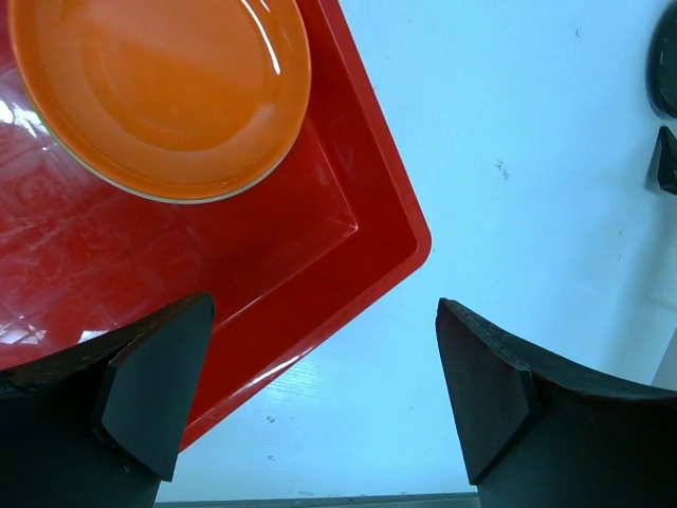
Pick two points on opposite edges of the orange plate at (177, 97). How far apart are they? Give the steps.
Actual size ~ 14.2 cm
Opposite edges: (33, 101), (307, 101)
Apparent size = 307 - 33 = 274 px
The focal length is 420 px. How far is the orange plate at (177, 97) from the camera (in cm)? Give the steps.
Depth = focal length * actual size / apparent size = 420 * 14.2 / 274 = 21.8 cm
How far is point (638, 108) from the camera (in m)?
0.517
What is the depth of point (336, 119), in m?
0.287
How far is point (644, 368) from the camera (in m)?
0.705
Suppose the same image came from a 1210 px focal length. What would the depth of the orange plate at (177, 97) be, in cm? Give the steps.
Depth = focal length * actual size / apparent size = 1210 * 14.2 / 274 = 62.7 cm
